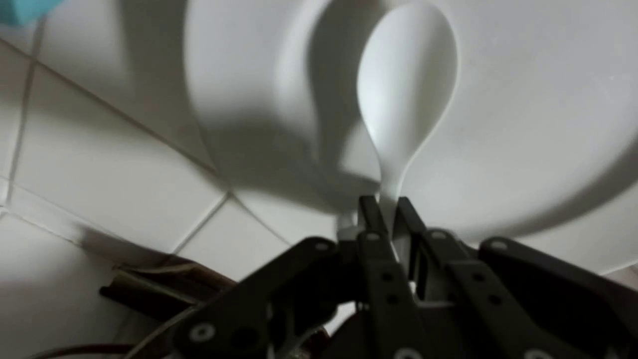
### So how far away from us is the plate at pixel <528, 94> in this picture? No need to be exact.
Roughly 5 inches

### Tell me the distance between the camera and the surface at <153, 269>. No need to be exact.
Roughly 10 inches

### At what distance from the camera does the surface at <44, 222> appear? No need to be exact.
Roughly 10 inches

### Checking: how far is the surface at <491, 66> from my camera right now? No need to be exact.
Roughly 5 inches

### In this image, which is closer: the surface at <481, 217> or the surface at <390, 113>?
The surface at <390, 113>

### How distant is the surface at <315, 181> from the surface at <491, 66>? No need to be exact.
Roughly 3 inches

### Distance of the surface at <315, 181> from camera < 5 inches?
Nope

